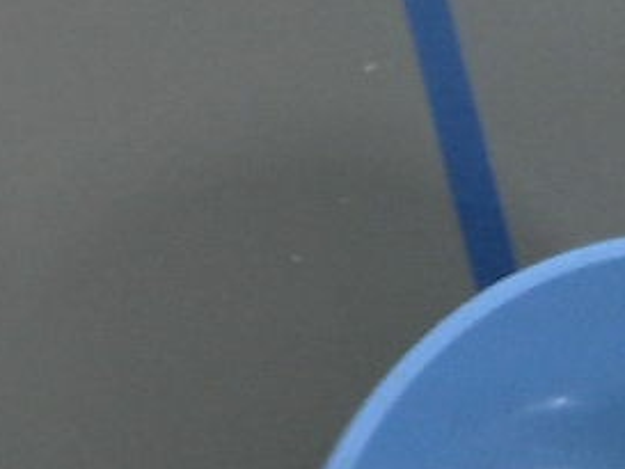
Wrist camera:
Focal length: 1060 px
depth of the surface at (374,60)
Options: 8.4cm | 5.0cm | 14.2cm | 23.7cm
23.7cm
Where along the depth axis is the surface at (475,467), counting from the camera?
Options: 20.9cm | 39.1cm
20.9cm
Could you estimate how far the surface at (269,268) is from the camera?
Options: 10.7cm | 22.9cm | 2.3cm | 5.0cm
22.9cm
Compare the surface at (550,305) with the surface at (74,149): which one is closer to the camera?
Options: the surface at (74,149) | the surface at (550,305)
the surface at (550,305)
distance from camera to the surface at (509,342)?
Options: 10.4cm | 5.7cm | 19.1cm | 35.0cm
19.1cm
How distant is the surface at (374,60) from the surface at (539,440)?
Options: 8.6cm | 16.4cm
8.6cm
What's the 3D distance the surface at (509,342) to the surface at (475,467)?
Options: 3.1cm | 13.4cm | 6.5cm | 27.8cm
3.1cm
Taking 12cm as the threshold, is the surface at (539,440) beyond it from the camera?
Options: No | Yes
Yes
